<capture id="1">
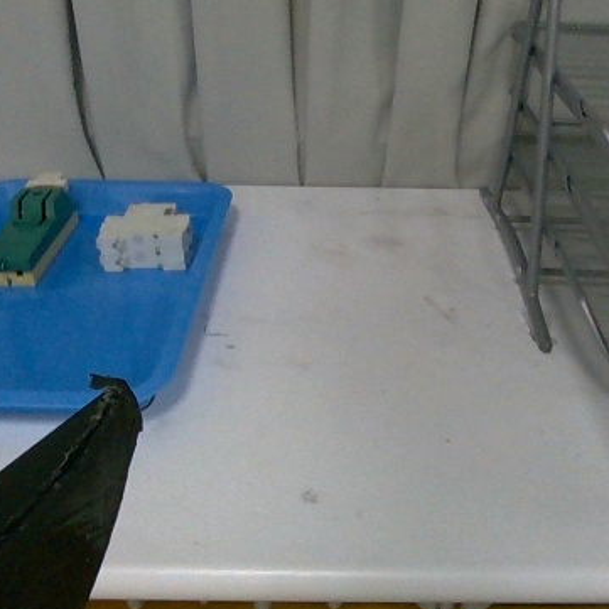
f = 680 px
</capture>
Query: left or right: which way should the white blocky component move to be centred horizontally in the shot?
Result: Right.
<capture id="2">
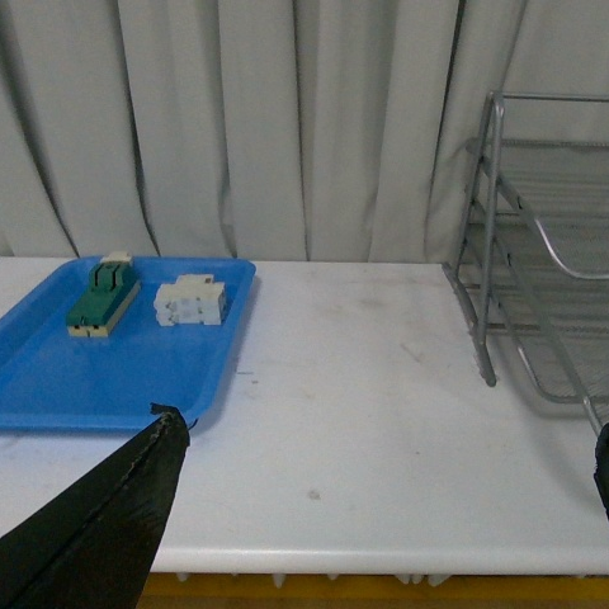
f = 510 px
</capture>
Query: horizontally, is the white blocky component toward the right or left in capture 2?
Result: Left.
